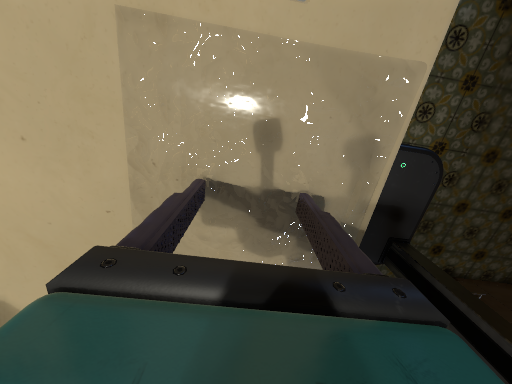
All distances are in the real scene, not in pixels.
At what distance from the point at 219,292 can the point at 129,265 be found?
3.3cm

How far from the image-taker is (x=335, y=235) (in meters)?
0.129

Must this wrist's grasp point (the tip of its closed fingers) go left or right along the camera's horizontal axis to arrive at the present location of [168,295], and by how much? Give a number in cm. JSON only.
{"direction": "left", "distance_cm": 2.2}

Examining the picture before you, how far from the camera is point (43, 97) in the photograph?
0.186 metres

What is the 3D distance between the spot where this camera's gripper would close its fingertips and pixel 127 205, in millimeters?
150

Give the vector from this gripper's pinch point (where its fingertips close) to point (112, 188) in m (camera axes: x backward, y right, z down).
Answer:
(-0.011, -0.160, -0.009)

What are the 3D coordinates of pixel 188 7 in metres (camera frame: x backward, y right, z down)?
(-0.164, -0.058, -0.158)

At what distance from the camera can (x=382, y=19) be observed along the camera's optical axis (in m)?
0.169

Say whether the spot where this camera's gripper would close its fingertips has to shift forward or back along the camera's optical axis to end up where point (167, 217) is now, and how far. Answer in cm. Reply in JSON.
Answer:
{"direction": "back", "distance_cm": 9.0}

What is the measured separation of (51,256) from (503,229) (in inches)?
79.32

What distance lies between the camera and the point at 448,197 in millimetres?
1091

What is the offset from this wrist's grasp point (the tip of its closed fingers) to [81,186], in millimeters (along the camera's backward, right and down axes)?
(-10, -194, -11)

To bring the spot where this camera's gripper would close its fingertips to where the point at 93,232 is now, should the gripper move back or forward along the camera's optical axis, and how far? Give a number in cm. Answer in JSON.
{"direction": "forward", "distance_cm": 3.1}

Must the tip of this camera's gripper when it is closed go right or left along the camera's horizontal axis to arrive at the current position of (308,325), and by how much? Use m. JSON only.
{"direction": "right", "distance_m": 0.019}

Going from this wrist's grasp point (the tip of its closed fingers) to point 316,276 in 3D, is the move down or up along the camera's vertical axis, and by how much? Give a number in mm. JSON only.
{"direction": "down", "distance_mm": 28}

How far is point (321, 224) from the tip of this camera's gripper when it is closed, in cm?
8.6

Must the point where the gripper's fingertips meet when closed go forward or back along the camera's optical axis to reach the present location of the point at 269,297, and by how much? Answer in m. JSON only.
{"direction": "back", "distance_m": 0.146}

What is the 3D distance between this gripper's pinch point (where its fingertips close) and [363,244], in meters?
0.857

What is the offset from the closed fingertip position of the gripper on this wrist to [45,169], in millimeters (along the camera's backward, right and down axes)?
(-2, -227, -30)

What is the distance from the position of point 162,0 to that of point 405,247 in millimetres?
1044
